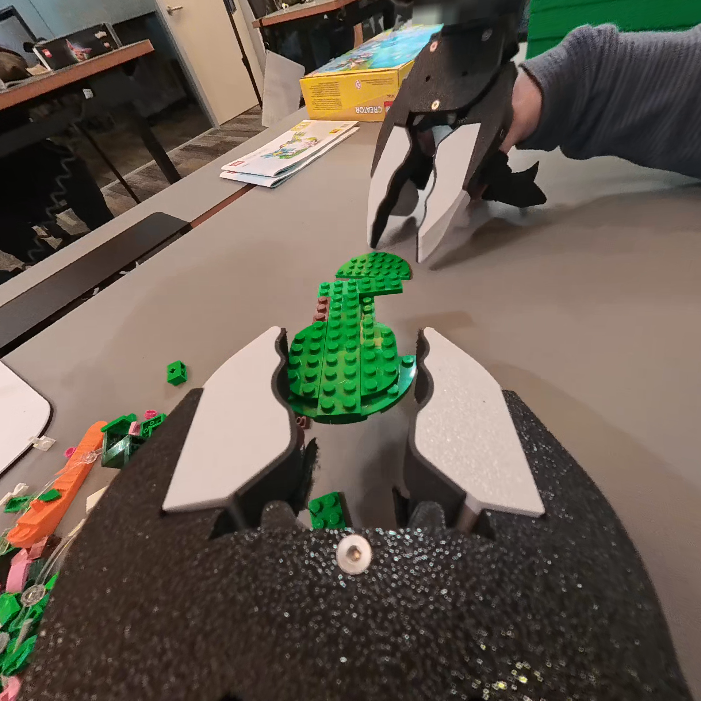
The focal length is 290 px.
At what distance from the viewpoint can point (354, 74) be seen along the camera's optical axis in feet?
1.436

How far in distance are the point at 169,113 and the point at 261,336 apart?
430.6 centimetres

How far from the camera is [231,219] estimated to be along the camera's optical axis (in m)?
0.366

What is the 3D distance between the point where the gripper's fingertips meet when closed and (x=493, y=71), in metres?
0.191

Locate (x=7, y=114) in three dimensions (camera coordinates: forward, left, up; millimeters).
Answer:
(1012, 1181, 814)

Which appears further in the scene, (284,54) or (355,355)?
(284,54)

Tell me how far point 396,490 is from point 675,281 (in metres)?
0.221

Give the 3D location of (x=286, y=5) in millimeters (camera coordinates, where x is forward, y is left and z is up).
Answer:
(2033, 440, 2383)

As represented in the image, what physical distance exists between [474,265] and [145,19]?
4284 mm

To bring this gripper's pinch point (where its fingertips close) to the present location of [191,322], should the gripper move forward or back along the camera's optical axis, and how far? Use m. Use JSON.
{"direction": "forward", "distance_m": 0.118}

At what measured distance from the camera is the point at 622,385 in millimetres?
157

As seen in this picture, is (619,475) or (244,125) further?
(244,125)

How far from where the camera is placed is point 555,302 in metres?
0.197

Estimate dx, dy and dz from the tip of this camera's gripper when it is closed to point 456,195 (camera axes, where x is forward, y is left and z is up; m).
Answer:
(0.059, -0.073, 0.098)

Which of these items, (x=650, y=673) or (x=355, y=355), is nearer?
(x=650, y=673)

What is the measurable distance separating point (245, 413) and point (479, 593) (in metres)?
0.064

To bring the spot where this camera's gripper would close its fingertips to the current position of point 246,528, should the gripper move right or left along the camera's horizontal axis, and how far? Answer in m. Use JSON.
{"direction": "left", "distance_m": 0.024}

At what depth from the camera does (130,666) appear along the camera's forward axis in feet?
0.126

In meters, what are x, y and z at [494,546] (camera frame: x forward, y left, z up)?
(0.051, -0.025, -0.034)

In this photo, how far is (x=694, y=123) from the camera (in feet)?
0.656

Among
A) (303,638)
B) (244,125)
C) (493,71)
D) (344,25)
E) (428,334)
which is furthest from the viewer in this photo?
(244,125)

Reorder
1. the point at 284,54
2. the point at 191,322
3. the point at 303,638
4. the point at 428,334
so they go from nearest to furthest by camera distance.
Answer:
the point at 303,638 → the point at 428,334 → the point at 191,322 → the point at 284,54

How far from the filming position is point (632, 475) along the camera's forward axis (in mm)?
133

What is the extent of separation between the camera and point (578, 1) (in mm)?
339

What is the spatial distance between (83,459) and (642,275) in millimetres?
383

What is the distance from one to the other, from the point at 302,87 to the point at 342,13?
2.095 meters

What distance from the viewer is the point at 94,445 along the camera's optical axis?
0.640 ft
